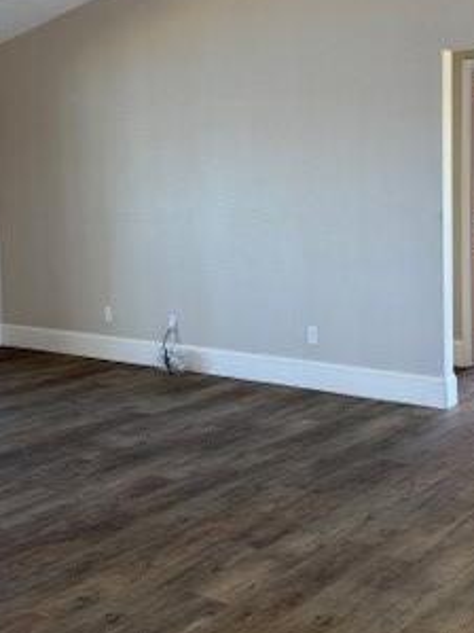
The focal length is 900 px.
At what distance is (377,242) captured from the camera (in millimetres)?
5635

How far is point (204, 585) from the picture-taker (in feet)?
10.9

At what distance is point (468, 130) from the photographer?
626 cm

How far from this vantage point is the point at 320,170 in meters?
5.82

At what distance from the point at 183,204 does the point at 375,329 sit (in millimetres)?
1779

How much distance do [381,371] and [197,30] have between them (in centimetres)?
271

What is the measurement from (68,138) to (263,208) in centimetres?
203

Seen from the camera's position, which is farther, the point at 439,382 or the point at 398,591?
the point at 439,382

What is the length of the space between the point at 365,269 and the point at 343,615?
296cm

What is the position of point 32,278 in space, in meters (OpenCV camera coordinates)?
(-1.76, -0.34, 7.78)

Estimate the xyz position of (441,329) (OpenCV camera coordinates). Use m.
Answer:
(1.23, 0.07, 5.48)

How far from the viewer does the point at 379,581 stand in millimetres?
3320

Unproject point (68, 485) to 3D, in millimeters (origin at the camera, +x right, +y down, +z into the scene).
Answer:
(-807, 803, 4421)

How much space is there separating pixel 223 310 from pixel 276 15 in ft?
6.79

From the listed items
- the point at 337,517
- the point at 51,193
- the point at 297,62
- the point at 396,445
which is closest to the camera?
the point at 337,517

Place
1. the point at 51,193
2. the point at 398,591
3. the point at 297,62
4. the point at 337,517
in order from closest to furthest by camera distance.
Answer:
the point at 398,591 < the point at 337,517 < the point at 297,62 < the point at 51,193

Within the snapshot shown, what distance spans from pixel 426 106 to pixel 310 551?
2885 mm

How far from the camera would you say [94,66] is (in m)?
6.95

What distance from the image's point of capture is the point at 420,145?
5372 millimetres

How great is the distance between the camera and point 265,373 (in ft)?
20.7

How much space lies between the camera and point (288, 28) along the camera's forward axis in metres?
5.81

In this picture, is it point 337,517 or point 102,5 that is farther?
point 102,5

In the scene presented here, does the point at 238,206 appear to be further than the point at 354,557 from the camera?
Yes
